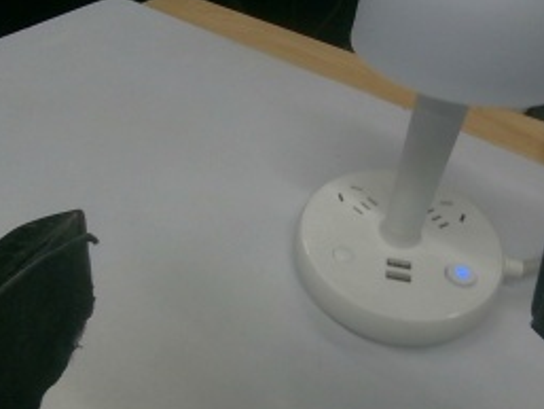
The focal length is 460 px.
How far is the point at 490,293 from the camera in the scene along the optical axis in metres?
0.240

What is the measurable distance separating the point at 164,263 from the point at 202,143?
0.405ft

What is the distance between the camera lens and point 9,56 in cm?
46.5

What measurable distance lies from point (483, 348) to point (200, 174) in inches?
8.55

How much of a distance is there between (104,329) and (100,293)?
25mm

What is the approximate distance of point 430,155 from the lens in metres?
0.216

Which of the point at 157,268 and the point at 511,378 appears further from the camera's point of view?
the point at 157,268

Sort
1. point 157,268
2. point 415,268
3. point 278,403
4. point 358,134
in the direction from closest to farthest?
point 278,403 → point 415,268 → point 157,268 → point 358,134

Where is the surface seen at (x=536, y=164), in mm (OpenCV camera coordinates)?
(209, -32, 366)

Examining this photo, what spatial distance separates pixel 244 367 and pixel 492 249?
0.152 meters

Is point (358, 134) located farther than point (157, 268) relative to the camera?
Yes

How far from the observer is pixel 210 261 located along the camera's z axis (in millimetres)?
286

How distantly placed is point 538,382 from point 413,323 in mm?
74

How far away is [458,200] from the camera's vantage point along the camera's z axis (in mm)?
287

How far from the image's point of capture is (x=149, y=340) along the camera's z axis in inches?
9.73

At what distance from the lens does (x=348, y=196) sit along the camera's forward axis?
288 mm

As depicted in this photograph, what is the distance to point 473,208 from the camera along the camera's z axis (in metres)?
0.283

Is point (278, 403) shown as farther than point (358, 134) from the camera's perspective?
No

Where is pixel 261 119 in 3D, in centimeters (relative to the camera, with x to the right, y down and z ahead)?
(-0.9, -7.3, 39.6)

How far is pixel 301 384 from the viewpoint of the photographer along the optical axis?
233mm

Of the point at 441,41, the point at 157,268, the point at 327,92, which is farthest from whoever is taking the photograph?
the point at 327,92

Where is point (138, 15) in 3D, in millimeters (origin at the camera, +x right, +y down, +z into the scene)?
(-159, -225, 543)

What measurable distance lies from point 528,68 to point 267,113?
0.261 meters
